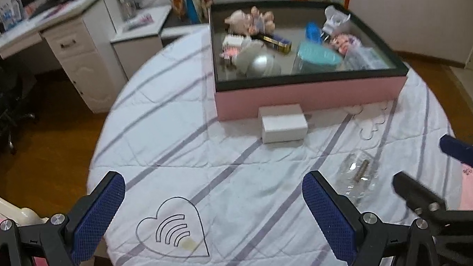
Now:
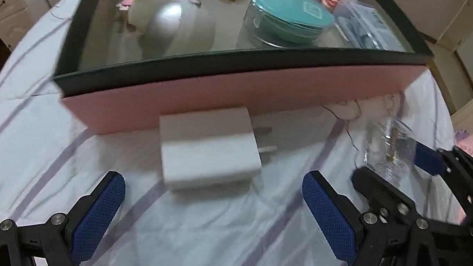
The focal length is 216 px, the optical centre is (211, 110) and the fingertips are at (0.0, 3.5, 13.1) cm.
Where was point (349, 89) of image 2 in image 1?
[355, 95]
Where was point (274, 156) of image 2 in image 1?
[314, 129]
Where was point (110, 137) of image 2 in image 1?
[228, 121]
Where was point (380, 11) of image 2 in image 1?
[376, 49]
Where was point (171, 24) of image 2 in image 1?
[262, 66]
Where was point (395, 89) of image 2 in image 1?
[389, 96]
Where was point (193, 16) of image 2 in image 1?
[272, 62]
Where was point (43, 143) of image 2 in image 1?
[181, 125]
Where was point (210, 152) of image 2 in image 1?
[284, 120]
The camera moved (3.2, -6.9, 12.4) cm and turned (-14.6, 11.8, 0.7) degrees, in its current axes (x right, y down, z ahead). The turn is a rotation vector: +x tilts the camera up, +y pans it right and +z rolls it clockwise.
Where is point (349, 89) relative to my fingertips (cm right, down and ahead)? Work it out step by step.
Same point in image 1: (355, 95)
Lens distortion: too large to triangulate
Depth ≈ 12.7 cm
Right of the camera ≈ 9.6 cm
Down from the camera ≈ -1.5 cm
Offset = (right, down, depth) - fingertips = (9.6, -1.5, 12.7) - (0.0, 3.5, 13.1) = (9.6, -5.0, -0.4) cm
Would the fingertips close on that exact spot? no
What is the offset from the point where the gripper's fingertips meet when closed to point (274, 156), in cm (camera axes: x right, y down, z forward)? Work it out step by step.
Same point in image 1: (314, 129)
Lens distortion: small
Corrected for the turn = (314, 129) rotated by (14.6, -11.8, -0.7) degrees = (264, 73)
Shift in y = 73 - 156 = -83 px
Pixels from centre = 73 - 110 = -37 px
Depth = (focal length * move down - pixels from centre * move ahead) / shift = (216 * (-6.9) - (-37) * 12.4) / (-83) = (-1490.4 - (-458.8)) / (-83) = -1031.6 / (-83) = 12.4 cm
Right of the camera ≈ 3.8 cm
Down from the camera ≈ 2.8 cm
Offset = (right, down, depth) - fingertips = (3.8, 2.8, 12.4) - (0.0, 3.5, 13.1) = (3.8, -0.7, -0.7) cm
Would the fingertips close on that exact spot? maybe
